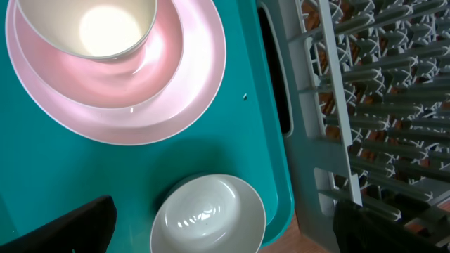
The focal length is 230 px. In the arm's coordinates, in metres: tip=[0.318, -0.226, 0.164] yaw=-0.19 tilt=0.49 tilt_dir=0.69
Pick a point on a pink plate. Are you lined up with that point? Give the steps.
Pink plate: at (143, 124)
Where the gripper would land: (175, 145)
Gap right in the picture: about -0.033 m
Gap up in the picture: about 0.025 m
Picture right, in the arm's axes = (cos(yaw), sin(yaw)) = (cos(-0.19), sin(-0.19)) = (0.982, -0.189)
Picture up, in the arm's axes = (-sin(yaw), cos(yaw)) = (0.189, 0.982)
Move = gap right * picture right + gap up * picture up = -0.033 * (0.982, -0.189) + 0.025 * (0.189, 0.982) = (-0.028, 0.031) m
New position = tip + move = (0.318, -0.226) + (-0.028, 0.031) = (0.290, -0.195) m
Length of the move = sqrt((-0.028)^2 + 0.031^2) = 0.042 m
Lined up (within 0.02 m)? 0.042 >= 0.02, so no
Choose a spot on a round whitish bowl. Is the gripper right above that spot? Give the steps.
Round whitish bowl: at (209, 220)
Where the gripper would land: (175, 145)
Gap right in the picture: about 0.039 m
Gap up in the picture: about -0.093 m
Picture right, in the arm's axes = (cos(yaw), sin(yaw)) = (cos(-0.19), sin(-0.19)) = (0.982, -0.189)
Picture up, in the arm's axes = (-sin(yaw), cos(yaw)) = (0.189, 0.982)
Move = gap right * picture right + gap up * picture up = 0.039 * (0.982, -0.189) + (-0.093) * (0.189, 0.982) = (0.021, -0.099) m
New position = tip + move = (0.318, -0.226) + (0.021, -0.099) = (0.339, -0.325) m
Length of the move = sqrt(0.021^2 + (-0.099)^2) = 0.101 m
Lined up (within 0.02 m)? 0.101 >= 0.02, so no
